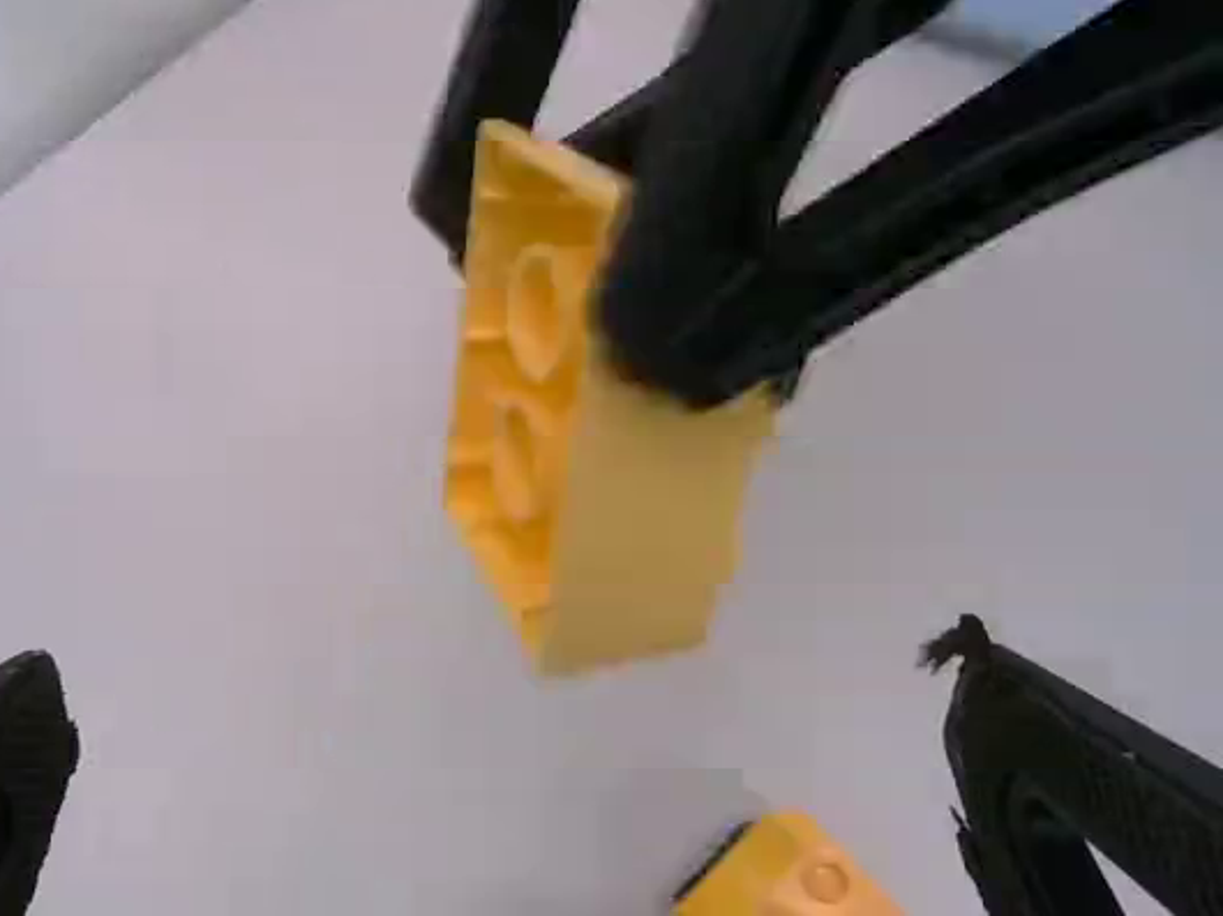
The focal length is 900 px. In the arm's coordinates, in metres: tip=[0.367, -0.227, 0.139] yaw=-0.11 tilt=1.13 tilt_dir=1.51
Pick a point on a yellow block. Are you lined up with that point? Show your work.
Yellow block: at (638, 527)
Where the gripper would land, going straight down: (508, 697)
Gap right in the picture: about 0.014 m
Gap up in the picture: about 0.008 m
Picture right, in the arm's axes = (cos(yaw), sin(yaw)) = (cos(-0.11), sin(-0.11)) = (0.994, -0.110)
Picture up, in the arm's axes = (-sin(yaw), cos(yaw)) = (0.110, 0.994)
Move = gap right * picture right + gap up * picture up = 0.014 * (0.994, -0.110) + 0.008 * (0.110, 0.994) = (0.015, 0.006) m
Target = tip + move = (0.367, -0.227) + (0.015, 0.006) = (0.382, -0.221) m
Length of the move = sqrt(0.015^2 + 0.006^2) = 0.016 m
Lined up (within 0.02 m)? 0.016 < 0.02, so yes
